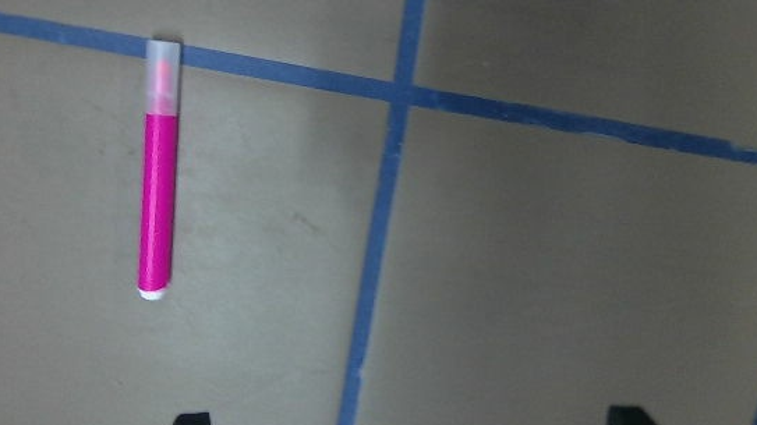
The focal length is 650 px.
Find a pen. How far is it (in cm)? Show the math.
Position in the image: (163, 53)
Edge pixels: (154, 300), (164, 42)
Apparent span = √((164 − 154)² + (300 − 42)²) = 258 px
Physical span ≈ 13.7 cm
Depth = focal length × physical span ÷ apparent span = 650 × 13.7 ÷ 258 = 34.5 cm
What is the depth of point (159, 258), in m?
0.343
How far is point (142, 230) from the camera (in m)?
0.339
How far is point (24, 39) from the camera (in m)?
0.320
